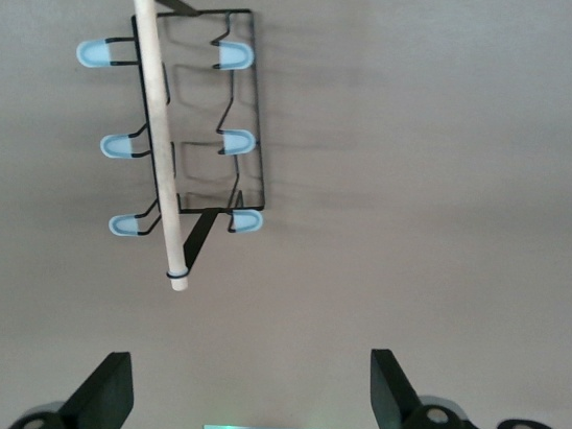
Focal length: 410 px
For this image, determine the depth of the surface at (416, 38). 17.1 in
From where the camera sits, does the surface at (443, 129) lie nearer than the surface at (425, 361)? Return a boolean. true
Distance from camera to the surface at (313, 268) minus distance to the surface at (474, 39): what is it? 4.0 in
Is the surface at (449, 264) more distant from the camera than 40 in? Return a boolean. false
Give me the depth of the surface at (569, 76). 17.7 in
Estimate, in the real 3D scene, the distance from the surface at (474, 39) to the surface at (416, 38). 2.5 in
